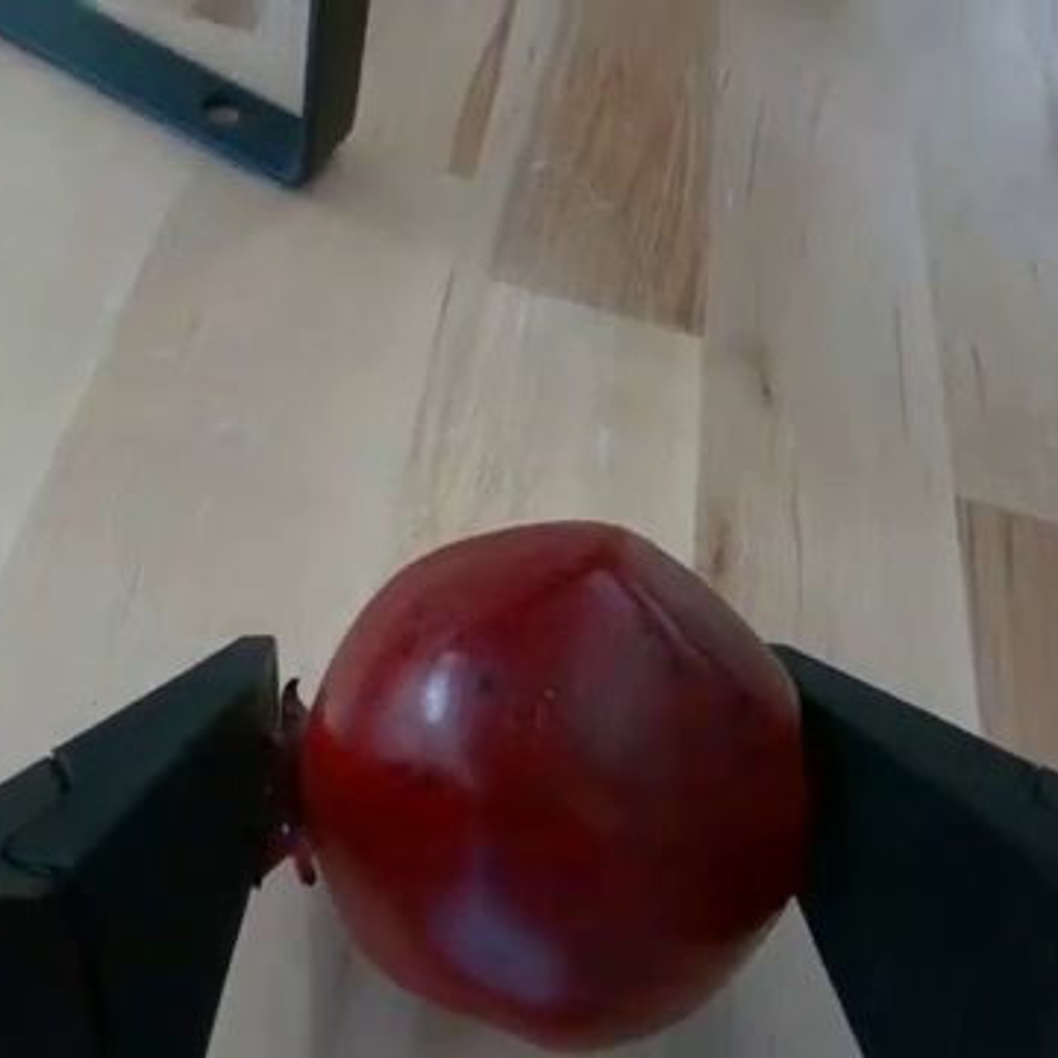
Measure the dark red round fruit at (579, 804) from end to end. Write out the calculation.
Actual span ≈ 4.3 cm
Edge pixels: (353, 623), (750, 941)
Span in pixels = √((750 - 353)² + (941 - 623)²) = 509 px
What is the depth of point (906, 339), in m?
0.171
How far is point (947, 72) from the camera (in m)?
0.217
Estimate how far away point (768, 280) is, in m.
0.172
